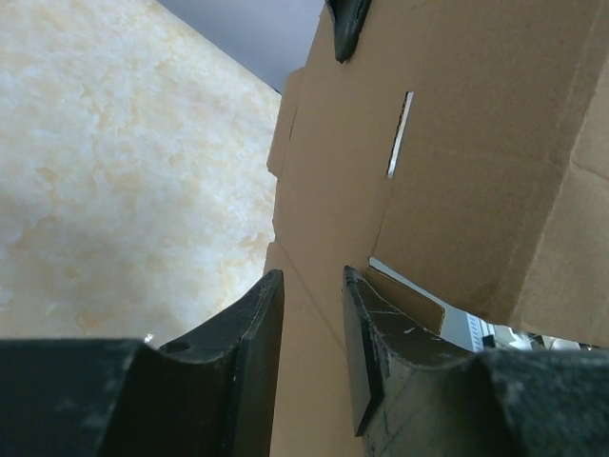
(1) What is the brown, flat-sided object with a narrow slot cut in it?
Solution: A piece of cardboard
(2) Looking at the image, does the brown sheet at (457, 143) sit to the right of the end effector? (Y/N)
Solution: Y
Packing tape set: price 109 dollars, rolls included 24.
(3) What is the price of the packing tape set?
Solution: 109 dollars
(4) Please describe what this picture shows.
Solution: A close-up view past dark gripper fingers shows folded brown cardboard with slots and creases, beside a pale mottled surface.
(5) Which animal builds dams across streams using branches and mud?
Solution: The beaver
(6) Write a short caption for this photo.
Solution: Gripper close to folded cardboard
